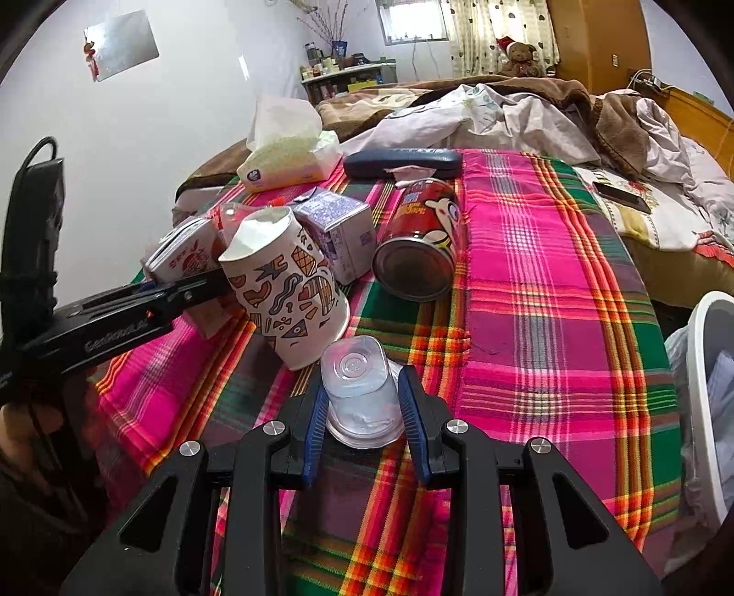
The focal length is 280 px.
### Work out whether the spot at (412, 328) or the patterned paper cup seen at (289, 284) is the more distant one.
spot at (412, 328)

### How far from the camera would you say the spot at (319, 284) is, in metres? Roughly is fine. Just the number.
0.15

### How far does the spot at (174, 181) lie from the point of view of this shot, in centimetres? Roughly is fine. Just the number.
112

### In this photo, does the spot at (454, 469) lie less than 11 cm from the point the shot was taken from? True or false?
true

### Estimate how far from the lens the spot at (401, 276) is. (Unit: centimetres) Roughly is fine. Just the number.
17

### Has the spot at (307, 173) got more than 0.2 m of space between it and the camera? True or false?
true

